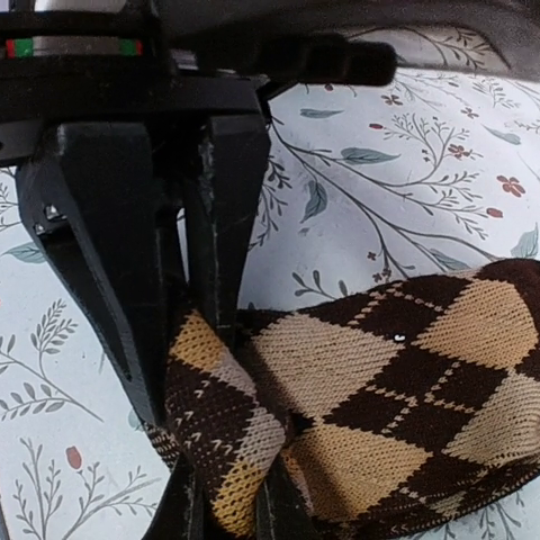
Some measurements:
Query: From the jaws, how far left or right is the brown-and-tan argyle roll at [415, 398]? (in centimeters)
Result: 5.5 cm to the right
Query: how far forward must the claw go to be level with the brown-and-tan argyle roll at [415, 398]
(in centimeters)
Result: 1.1 cm
